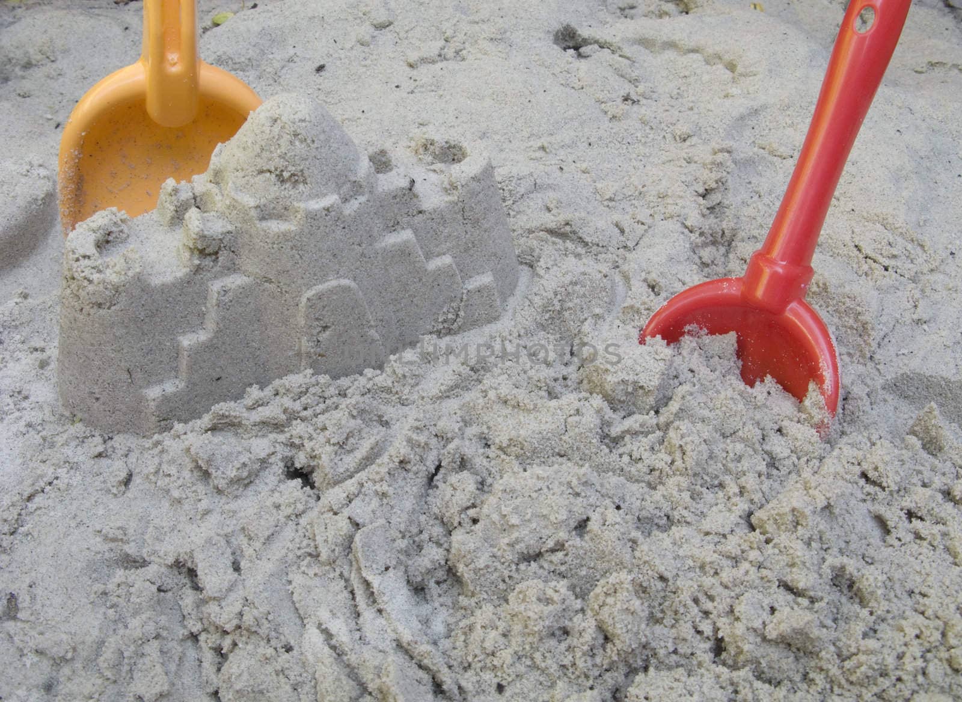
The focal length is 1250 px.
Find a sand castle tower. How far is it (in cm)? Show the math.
Location: (277, 272)
Edge pixels: (62, 341), (496, 199)
Apparent size = √((496 - 62)² + (341 - 199)²) = 457 px
Actual size ≈ 17.0 cm
Distance = focal length · actual size / apparent size = 1250 · 17.0 / 457 = 46.5 cm
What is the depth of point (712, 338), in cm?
50.4
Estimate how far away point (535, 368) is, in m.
0.488
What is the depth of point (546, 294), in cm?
51.2
